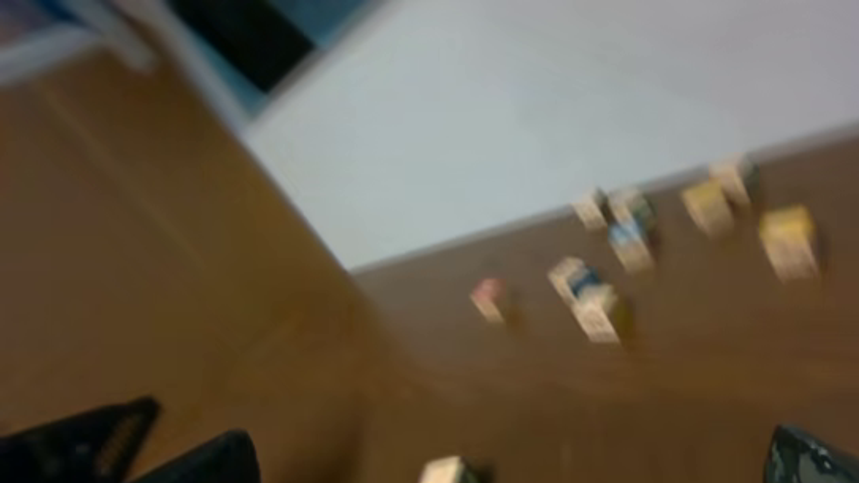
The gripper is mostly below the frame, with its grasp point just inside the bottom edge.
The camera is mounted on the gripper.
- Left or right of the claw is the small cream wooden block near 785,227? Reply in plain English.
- It's right for the small cream wooden block near 785,227.
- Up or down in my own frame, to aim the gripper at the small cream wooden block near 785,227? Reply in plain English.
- In the tool frame, pointing straight at the small cream wooden block near 785,227 requires the gripper to move down.
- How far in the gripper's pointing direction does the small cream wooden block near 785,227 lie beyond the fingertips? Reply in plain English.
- It's 11.5 inches.
